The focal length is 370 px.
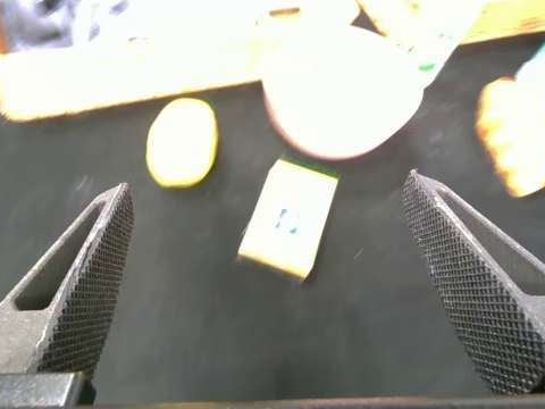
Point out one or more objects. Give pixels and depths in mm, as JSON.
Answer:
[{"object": "lemon", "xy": [182, 141], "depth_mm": 326}, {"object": "card box", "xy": [287, 218], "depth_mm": 320}]

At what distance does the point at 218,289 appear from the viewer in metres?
0.29

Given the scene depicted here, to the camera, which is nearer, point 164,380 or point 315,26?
point 164,380

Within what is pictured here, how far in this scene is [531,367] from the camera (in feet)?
0.24

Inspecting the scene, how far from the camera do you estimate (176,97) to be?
1.323 ft

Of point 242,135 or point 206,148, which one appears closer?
point 206,148

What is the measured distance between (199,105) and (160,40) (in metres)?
0.08

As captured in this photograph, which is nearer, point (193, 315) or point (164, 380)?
point (164, 380)

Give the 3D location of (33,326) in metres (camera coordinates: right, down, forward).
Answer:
(-0.047, 0.024, 0.067)

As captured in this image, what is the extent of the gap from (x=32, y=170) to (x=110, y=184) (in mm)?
78

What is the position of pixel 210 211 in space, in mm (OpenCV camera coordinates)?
(-57, 7, 331)

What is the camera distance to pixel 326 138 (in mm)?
352

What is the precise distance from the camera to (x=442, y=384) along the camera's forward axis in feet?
0.94

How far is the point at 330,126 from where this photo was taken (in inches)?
15.78

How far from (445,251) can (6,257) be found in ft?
1.05

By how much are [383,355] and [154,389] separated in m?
0.17

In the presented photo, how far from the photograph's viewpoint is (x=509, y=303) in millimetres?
80

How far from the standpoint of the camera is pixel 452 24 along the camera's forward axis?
40.4 cm
